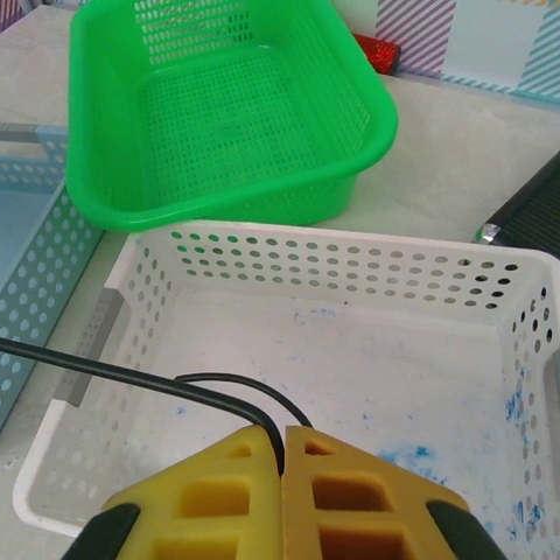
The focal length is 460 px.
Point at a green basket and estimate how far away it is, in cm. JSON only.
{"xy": [222, 105], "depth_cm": 53.8}
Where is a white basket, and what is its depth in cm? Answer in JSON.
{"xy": [338, 251], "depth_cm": 32.8}
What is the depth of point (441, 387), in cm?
33.3
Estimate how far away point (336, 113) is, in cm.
45.1
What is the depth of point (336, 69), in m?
0.43
